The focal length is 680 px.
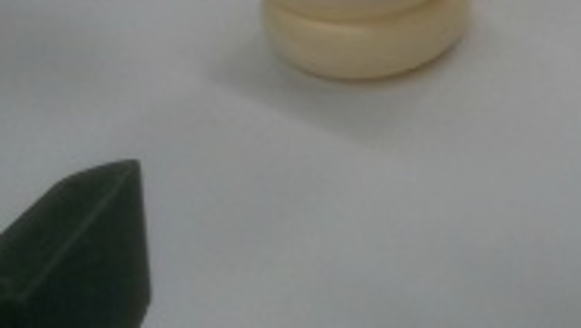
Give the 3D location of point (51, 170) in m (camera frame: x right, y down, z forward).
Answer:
(-0.103, 0.003, 0.300)

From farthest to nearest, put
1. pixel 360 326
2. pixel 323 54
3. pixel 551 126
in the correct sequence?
1. pixel 323 54
2. pixel 551 126
3. pixel 360 326

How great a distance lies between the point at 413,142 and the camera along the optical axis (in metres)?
0.279

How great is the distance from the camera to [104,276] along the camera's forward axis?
0.282 feet

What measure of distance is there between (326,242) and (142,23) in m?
0.198

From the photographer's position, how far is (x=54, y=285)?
74mm

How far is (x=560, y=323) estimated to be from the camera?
20.8 cm

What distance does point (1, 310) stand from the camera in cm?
6.8

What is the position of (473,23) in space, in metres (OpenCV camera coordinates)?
(0.093, -0.071, 0.338)

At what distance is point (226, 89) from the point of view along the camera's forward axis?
326 millimetres

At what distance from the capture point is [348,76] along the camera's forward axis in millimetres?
308

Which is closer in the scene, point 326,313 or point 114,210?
point 114,210

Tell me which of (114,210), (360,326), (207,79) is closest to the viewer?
(114,210)

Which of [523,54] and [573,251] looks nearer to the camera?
[573,251]

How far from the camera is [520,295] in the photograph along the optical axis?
0.217 metres

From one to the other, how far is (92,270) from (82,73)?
0.950 feet

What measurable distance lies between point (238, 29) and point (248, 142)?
0.307 ft

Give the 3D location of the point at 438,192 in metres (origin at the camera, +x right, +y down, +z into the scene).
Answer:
(0.057, 0.011, 0.256)

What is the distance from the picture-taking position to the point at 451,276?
22.7cm

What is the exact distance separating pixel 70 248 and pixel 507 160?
216 millimetres

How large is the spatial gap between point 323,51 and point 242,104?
0.045m

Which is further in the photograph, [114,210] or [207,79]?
[207,79]

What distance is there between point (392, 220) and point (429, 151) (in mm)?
40
